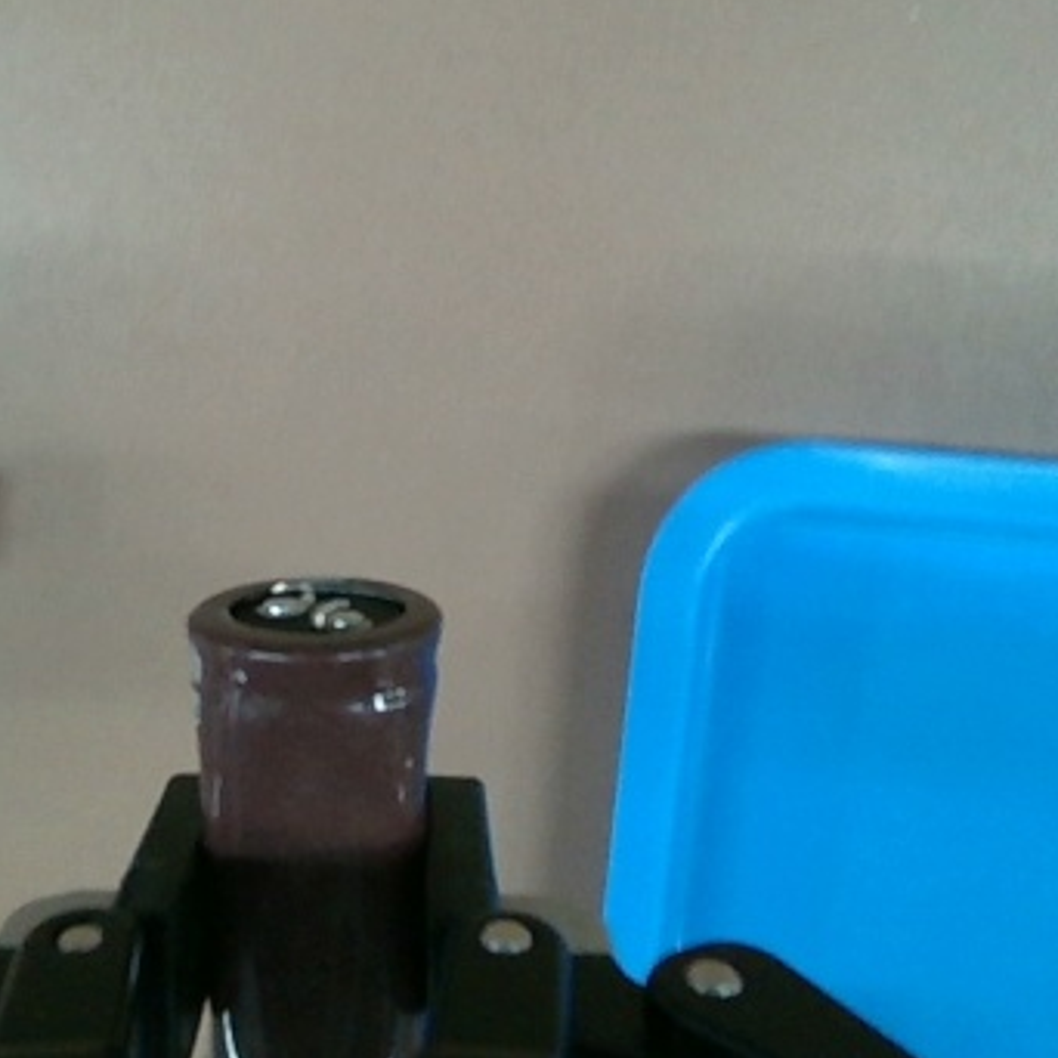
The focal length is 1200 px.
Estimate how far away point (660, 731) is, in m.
0.277
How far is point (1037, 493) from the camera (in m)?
0.262
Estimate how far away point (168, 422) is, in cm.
31.0
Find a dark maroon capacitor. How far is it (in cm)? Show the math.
Pixel: (313, 675)
Opposite edges: (218, 864), (419, 864)
Apparent span = 419 − 218 = 201 px
Real span ≈ 2.3 cm
Depth = focal length × real span ÷ apparent span = 1200 × 2.3 ÷ 201 = 13.7 cm
